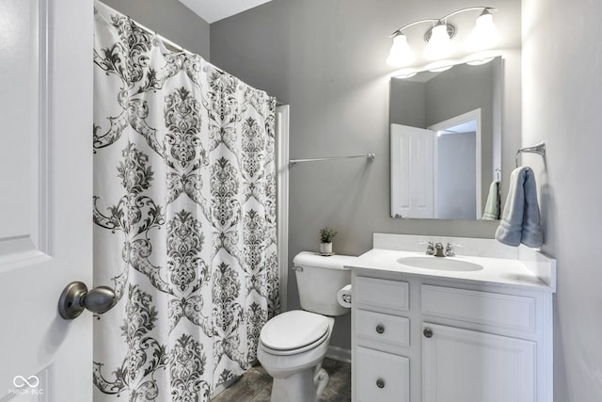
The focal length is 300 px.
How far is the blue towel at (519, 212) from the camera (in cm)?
121.5
